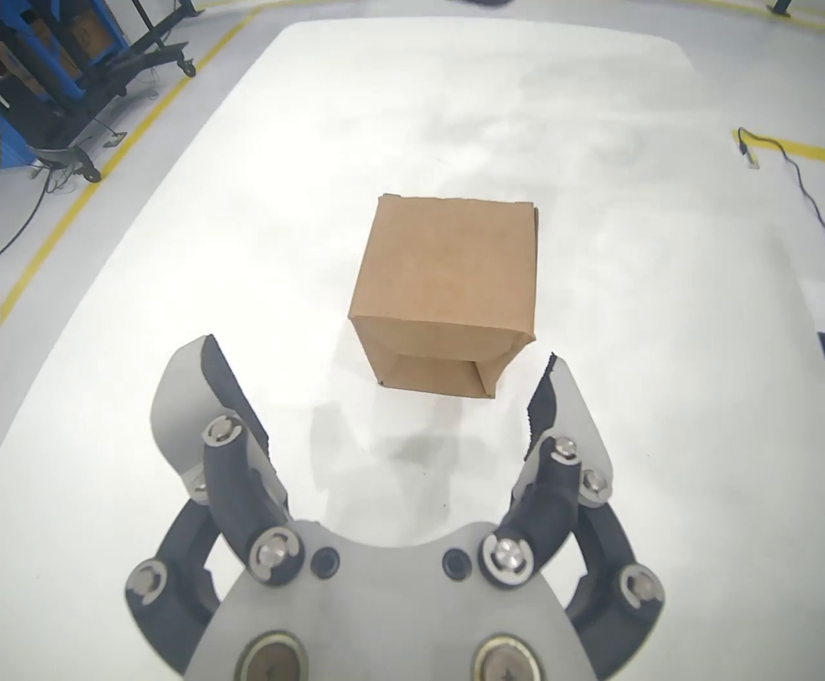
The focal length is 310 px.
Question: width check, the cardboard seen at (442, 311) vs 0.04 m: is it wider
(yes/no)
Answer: Yes.

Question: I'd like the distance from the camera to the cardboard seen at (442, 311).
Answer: 127 mm.

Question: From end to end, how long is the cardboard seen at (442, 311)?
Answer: 113 mm.

